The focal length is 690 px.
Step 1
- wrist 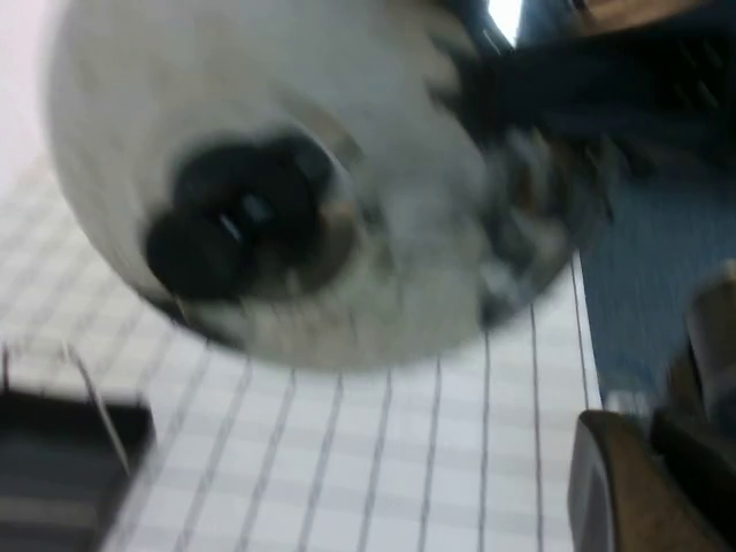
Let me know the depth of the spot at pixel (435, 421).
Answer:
~57.5 centimetres.
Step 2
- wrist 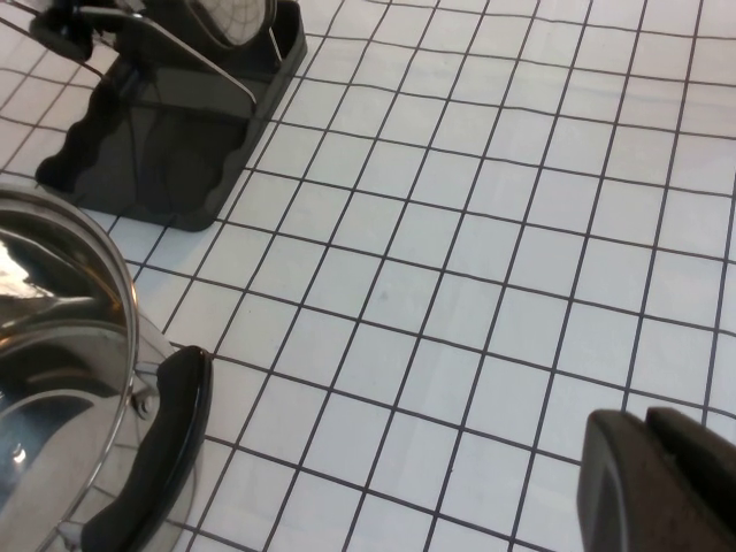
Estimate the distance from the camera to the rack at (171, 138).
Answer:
~55.4 centimetres.
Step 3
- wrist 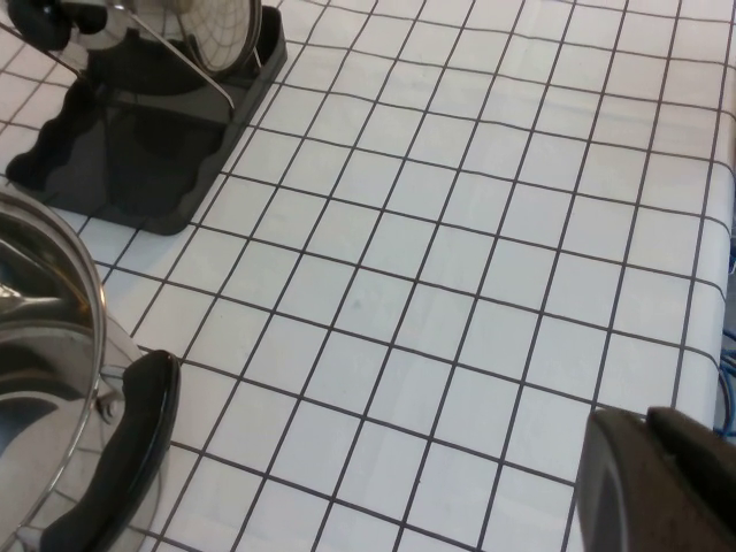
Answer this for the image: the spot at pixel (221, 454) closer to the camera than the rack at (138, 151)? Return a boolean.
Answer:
True
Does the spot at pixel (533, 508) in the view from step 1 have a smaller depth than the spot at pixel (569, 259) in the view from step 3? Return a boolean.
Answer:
False
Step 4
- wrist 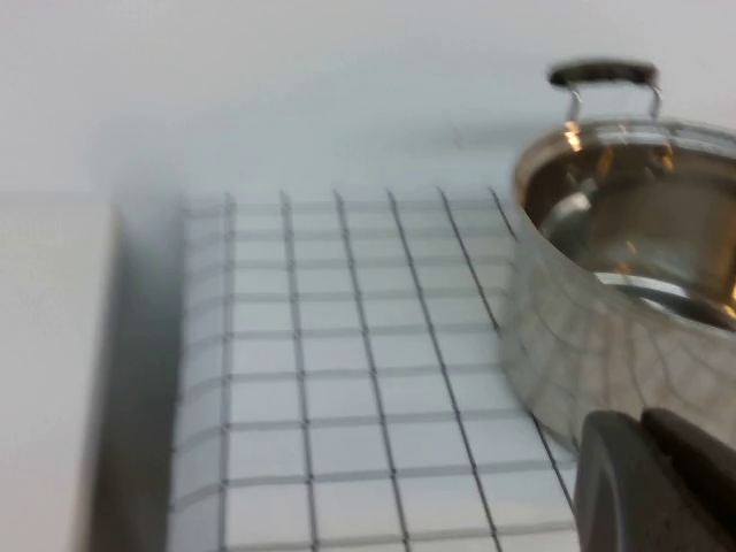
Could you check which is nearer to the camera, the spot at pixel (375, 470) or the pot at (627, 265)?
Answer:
The spot at pixel (375, 470).
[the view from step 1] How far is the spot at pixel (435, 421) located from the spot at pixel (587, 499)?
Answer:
~48.0 centimetres.
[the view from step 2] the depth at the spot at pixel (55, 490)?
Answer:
~40.8 centimetres.
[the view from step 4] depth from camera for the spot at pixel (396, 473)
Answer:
~41.0 centimetres.
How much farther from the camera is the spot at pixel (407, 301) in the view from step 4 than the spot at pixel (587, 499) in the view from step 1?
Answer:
43.5 centimetres.
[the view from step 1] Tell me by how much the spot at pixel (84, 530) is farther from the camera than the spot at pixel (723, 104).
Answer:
~30.7 centimetres.
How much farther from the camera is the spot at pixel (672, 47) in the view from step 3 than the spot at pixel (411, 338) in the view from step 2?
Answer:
11.6 centimetres.
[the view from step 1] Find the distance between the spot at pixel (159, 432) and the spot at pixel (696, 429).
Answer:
~52.3 centimetres.
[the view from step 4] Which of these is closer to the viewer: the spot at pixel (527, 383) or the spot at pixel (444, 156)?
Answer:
The spot at pixel (527, 383).
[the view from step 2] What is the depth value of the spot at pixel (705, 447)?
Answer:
~9.6 centimetres.
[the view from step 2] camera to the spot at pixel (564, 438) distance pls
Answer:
~37.9 centimetres.
